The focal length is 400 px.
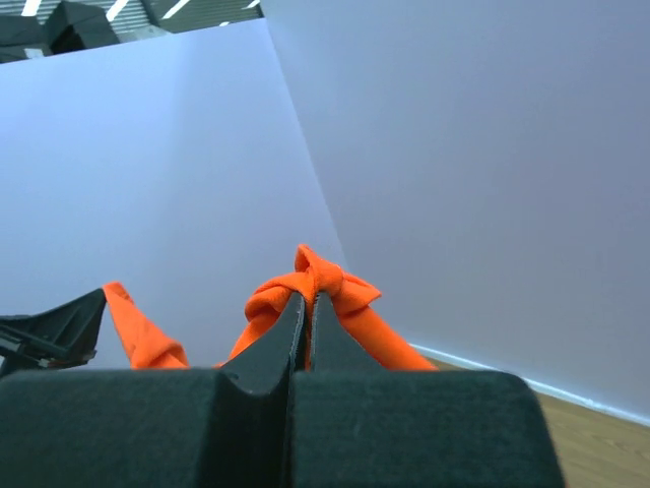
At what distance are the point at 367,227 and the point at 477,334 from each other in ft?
1.233

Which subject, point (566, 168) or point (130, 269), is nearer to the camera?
point (566, 168)

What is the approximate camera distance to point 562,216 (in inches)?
26.55

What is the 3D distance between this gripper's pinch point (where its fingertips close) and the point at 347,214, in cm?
92.3

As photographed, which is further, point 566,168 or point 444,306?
point 444,306

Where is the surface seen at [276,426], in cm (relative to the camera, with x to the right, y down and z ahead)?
(-0.7, 2.3, 5.1)

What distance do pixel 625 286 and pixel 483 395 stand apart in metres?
0.793

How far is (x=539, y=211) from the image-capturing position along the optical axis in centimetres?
69.7

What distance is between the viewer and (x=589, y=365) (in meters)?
0.776

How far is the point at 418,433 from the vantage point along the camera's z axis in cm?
3.0

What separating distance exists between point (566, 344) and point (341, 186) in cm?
61.0

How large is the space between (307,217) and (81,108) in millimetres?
556

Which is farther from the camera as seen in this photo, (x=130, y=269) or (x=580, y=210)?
(x=130, y=269)

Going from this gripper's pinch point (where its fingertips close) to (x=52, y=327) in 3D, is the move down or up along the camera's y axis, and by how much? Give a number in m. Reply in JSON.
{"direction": "down", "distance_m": 0.076}

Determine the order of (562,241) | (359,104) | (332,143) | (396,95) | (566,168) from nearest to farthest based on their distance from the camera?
1. (566,168)
2. (562,241)
3. (396,95)
4. (359,104)
5. (332,143)

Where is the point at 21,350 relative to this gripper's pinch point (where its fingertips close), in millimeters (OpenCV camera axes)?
(-334, 96, 289)

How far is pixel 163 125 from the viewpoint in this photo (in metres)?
0.813

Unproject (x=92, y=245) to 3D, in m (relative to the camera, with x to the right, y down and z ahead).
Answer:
(-0.446, -0.001, 0.750)

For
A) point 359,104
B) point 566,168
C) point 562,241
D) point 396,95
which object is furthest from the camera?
point 359,104

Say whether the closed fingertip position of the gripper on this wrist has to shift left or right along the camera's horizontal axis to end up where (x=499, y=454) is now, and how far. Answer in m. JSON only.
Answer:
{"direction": "right", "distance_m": 0.019}

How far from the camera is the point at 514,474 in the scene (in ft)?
0.093

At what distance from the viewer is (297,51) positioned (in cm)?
90.9

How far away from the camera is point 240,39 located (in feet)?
2.968

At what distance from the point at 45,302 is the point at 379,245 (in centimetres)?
72.9

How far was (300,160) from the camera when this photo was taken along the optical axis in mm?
1038

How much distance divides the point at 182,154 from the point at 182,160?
1.3cm

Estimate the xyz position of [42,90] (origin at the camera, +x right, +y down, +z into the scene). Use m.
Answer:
(-0.496, -0.269, 0.684)
